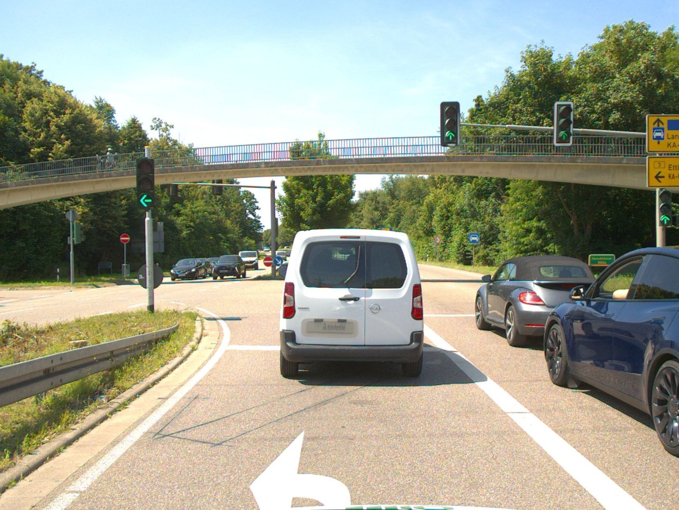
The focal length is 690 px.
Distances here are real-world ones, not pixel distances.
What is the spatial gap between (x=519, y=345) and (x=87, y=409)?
290 inches

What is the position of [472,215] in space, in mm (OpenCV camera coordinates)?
(11674, -3288, 59903)

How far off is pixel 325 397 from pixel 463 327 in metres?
7.21

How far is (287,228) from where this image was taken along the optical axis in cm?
5044

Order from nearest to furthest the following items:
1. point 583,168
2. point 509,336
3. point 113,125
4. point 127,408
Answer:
point 127,408
point 509,336
point 583,168
point 113,125

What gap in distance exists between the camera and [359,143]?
36.6m

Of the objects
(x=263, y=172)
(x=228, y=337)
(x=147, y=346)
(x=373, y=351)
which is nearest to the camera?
(x=373, y=351)

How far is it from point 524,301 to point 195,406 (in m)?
6.23

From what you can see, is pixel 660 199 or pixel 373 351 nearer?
pixel 373 351

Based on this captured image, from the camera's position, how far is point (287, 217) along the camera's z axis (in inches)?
1907

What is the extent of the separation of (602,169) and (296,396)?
1181 inches

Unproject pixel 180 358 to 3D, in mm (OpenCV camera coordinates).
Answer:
(-2201, 1377, 9616)

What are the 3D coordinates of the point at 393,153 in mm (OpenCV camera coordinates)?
(3093, -5498, 38930)

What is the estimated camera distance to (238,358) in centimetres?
1011

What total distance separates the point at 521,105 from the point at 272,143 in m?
14.2

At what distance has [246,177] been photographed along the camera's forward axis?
4029 cm

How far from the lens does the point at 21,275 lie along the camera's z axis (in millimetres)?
51781

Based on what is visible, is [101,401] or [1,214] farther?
[1,214]

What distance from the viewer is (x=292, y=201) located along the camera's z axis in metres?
48.6

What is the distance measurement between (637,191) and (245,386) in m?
39.3

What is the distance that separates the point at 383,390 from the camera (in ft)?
25.7

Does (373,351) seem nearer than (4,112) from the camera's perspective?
Yes

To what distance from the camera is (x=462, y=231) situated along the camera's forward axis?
63.3 meters
